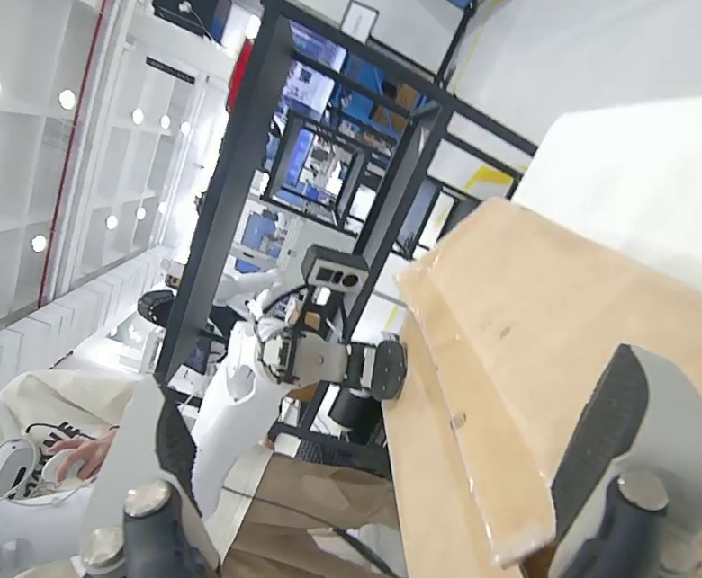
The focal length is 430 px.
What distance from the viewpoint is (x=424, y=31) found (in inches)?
154.54

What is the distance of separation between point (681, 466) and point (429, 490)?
0.862 ft

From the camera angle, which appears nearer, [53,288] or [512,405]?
[512,405]

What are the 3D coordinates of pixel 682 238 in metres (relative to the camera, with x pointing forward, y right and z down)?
(0.348, 0.285, -0.043)

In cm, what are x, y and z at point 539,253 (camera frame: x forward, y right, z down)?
(26.1, 11.4, -1.9)

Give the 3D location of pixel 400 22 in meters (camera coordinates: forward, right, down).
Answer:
(3.918, 0.411, -2.281)

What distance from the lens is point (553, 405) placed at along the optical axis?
0.559 feet

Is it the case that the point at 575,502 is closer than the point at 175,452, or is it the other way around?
the point at 575,502

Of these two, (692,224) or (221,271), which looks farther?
(221,271)

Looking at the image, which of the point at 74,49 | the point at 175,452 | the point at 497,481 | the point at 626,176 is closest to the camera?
the point at 175,452

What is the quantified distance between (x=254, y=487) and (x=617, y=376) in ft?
3.073

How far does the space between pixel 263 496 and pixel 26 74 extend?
5.405 meters

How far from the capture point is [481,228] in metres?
0.368

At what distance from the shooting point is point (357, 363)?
1.430ft

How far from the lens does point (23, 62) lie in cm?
455.2

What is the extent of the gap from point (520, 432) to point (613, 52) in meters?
1.840

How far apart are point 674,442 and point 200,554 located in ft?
0.277

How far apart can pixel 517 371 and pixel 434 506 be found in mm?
140

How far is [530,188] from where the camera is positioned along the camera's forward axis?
65.5 centimetres

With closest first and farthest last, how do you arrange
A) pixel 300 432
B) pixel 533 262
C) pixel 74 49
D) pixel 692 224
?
pixel 533 262
pixel 692 224
pixel 300 432
pixel 74 49

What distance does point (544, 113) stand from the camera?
6.174ft

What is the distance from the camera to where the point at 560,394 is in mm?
172

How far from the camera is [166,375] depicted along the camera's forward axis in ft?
3.042
